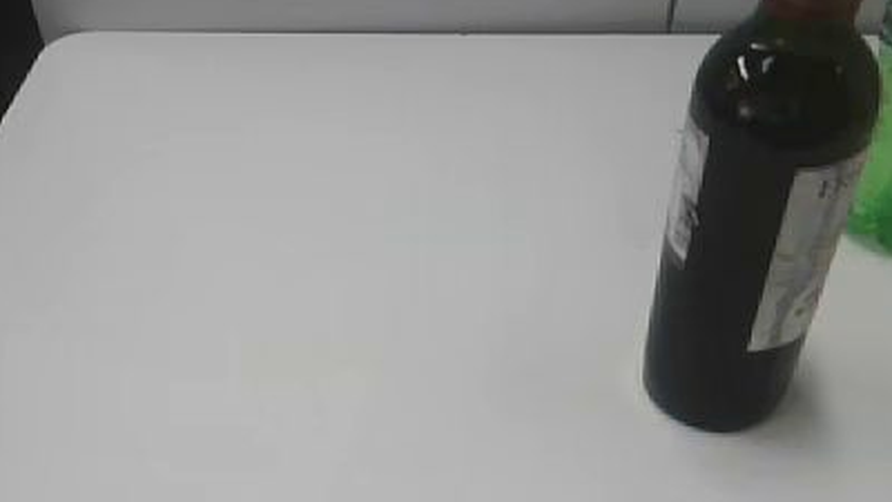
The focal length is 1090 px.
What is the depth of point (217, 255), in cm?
51.9
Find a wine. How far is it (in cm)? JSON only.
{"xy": [759, 204], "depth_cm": 35.2}
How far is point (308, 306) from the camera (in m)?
0.492
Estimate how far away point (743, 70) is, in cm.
34.0
